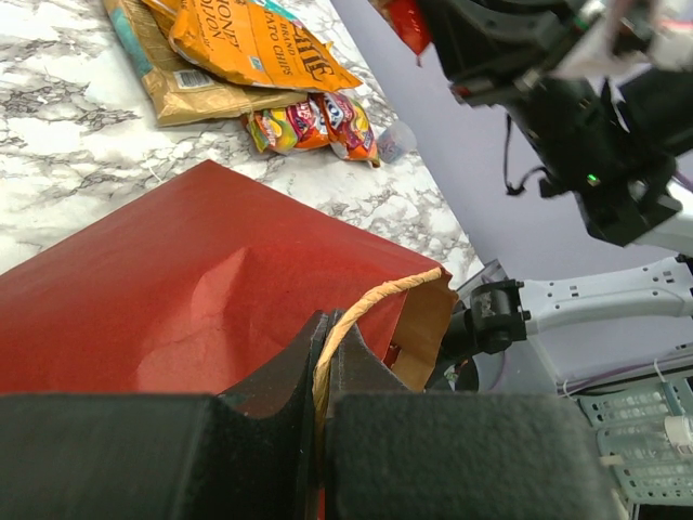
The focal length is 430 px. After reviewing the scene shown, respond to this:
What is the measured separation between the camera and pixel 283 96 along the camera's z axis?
1.856 ft

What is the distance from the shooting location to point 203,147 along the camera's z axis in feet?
1.693

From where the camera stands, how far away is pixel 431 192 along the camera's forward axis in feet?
2.771

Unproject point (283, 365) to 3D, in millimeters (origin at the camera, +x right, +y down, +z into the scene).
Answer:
(-15, 22, 93)

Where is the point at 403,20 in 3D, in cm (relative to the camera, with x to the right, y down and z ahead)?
(4.1, -19.0, 32.7)

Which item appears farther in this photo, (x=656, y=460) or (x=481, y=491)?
(x=656, y=460)

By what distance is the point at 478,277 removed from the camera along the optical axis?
81.9cm

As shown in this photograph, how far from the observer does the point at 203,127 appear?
52.8 centimetres

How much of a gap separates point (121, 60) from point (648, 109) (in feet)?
1.741

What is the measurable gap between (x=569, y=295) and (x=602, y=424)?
461mm

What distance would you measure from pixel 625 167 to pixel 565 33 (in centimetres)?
13.1

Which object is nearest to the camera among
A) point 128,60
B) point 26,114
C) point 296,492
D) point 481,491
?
point 481,491

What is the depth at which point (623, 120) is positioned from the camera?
31.1 centimetres

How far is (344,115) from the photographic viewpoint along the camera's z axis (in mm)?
654

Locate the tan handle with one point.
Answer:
[365,299]

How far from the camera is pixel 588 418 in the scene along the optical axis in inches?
33.35

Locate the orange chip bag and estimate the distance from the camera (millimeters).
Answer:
[255, 43], 562 millimeters

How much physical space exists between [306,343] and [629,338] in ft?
2.803
